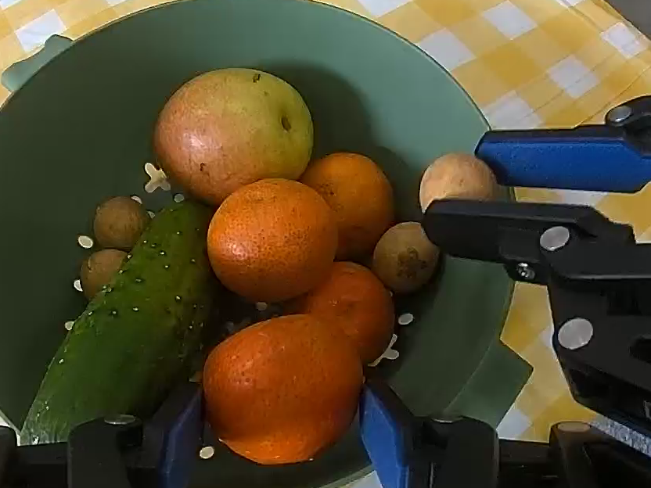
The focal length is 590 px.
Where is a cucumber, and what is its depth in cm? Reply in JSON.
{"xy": [135, 321], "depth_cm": 16.4}
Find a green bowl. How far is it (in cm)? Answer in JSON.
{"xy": [34, 172], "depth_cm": 21.9}
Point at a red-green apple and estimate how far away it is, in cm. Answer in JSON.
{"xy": [233, 133], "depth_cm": 21.3}
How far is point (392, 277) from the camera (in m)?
0.221
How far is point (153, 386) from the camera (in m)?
0.157
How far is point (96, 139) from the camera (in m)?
0.242
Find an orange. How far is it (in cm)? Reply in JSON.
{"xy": [282, 387], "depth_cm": 13.4}
